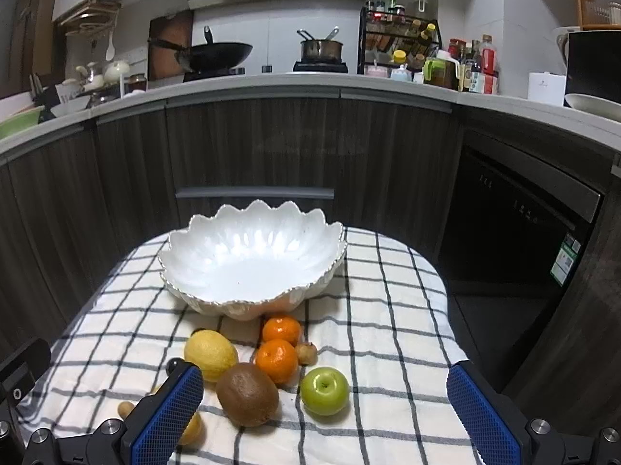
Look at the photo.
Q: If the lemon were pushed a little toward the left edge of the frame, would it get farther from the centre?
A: yes
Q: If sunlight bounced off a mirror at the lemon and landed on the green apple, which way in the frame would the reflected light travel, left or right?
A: right
